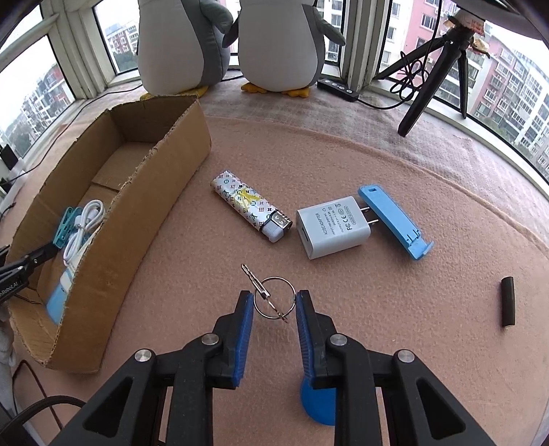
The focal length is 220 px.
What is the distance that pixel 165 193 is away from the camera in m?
0.17

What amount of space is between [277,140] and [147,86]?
294 mm

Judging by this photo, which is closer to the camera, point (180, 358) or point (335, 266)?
point (180, 358)

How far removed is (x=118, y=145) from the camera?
0.24 meters

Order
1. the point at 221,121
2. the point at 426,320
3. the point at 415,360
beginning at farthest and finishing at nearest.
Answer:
the point at 221,121 → the point at 426,320 → the point at 415,360

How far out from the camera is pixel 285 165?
8.41 inches

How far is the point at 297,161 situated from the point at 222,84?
0.804ft

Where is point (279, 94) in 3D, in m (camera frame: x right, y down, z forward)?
(0.007, -0.194, 0.298)

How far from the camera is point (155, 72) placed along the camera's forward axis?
0.27m

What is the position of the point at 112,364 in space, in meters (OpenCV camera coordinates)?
(-0.135, 0.114, 0.119)

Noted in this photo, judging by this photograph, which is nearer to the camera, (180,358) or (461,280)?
(180,358)

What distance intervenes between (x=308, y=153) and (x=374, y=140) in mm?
94

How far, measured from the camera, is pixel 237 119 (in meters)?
0.26

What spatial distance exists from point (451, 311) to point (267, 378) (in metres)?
0.16

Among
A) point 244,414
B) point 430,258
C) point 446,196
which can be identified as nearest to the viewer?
point 244,414

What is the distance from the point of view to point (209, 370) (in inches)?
2.44

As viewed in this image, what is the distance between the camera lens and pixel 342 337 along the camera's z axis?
0.08 metres

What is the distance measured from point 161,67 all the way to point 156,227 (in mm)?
288

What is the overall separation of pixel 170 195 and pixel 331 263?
14.5 cm

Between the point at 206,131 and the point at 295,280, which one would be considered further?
the point at 206,131

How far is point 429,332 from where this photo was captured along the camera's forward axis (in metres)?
0.13

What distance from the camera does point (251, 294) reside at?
0.360 feet

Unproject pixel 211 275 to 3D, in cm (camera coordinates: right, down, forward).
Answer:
(-4.8, 3.9, 16.0)
